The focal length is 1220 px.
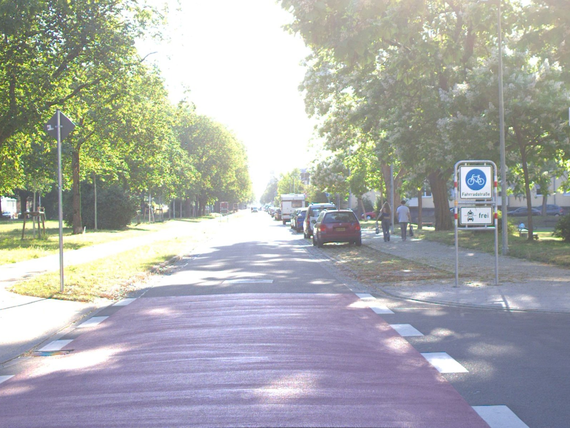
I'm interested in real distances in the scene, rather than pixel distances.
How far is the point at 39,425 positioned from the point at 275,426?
1.70 metres

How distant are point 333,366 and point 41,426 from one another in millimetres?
3377

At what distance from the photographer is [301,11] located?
24.3 metres

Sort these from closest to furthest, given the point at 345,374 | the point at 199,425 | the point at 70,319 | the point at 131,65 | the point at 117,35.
the point at 199,425 → the point at 345,374 → the point at 70,319 → the point at 117,35 → the point at 131,65

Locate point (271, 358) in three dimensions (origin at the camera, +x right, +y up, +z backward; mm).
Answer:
(-132, -1419, -12117)

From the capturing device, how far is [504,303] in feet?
60.3

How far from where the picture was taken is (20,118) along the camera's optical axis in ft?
120

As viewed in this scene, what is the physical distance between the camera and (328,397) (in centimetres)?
950

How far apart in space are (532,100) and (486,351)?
29.1 meters

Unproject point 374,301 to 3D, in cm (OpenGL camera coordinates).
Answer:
(144, -139, -1955)

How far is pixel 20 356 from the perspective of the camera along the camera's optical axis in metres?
13.3

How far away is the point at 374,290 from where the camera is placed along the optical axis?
72.5 ft

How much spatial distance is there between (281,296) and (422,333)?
22.1 ft

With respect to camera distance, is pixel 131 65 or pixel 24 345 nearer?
pixel 24 345

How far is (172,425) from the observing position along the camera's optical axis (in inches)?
328

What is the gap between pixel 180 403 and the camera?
30.3 ft

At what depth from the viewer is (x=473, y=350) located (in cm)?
1217

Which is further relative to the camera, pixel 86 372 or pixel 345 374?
pixel 86 372

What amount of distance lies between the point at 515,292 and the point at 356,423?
12.5 m

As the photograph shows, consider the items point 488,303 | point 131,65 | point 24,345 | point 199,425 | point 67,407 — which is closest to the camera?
point 199,425

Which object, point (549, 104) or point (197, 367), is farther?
point (549, 104)

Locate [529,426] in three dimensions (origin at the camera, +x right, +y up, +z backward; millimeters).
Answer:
(1628, -1405, -8127)

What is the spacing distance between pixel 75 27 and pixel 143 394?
2538 cm
